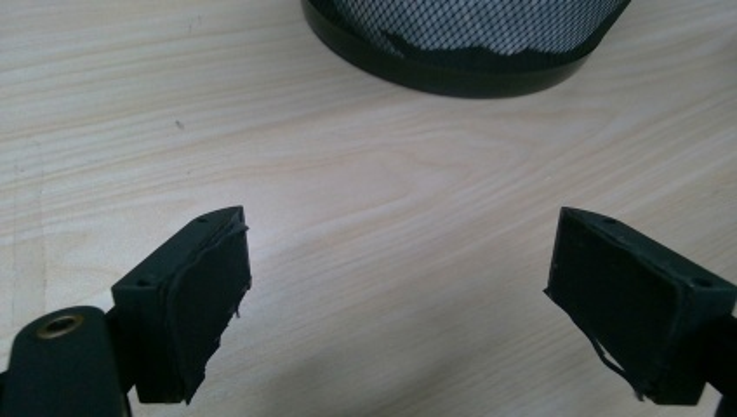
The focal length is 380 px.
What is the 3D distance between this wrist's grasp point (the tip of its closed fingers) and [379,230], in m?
0.043

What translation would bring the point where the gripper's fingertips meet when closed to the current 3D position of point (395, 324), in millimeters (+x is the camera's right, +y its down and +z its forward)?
(0, 34, 23)

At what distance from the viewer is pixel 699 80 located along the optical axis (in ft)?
0.731

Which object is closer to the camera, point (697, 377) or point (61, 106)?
point (697, 377)

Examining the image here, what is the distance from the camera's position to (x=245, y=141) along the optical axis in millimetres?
175

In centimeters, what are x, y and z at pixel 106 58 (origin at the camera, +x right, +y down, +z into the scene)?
(-14.0, -8.1, 20.0)

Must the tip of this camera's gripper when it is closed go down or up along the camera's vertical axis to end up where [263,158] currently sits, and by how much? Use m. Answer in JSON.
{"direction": "up", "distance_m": 0.030}

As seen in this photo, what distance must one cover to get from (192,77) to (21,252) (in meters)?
0.109

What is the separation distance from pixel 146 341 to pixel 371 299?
87 mm

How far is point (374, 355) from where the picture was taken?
13.0 cm

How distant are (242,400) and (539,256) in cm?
12.3

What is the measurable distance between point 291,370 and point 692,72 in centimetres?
28.0

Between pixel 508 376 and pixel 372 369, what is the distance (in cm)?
4.7

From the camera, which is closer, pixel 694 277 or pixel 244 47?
pixel 694 277

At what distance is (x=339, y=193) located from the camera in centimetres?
16.4

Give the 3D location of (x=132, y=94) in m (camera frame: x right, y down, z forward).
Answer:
(-0.118, -0.057, 0.187)

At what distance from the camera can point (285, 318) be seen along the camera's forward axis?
13.5 centimetres

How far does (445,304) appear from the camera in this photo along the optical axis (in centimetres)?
14.1

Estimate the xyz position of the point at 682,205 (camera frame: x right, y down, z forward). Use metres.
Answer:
(0.144, -0.001, 0.172)

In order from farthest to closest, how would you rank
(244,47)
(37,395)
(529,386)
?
(244,47), (529,386), (37,395)

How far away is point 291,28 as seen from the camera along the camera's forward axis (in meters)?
0.223

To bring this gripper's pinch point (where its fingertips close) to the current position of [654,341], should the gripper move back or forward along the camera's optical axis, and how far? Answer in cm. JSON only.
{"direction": "back", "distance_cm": 4.7}

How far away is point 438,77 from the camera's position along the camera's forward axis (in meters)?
0.189

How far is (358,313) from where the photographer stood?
5.41 inches

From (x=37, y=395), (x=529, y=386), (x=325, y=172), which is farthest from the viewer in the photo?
(x=325, y=172)

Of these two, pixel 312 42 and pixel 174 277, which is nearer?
pixel 174 277

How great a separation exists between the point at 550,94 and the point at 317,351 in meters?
0.179
